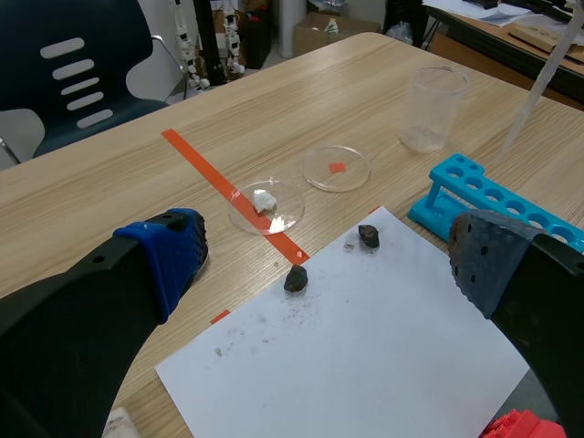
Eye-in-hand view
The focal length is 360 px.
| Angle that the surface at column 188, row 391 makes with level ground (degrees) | 1 |
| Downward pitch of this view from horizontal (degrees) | 47 |
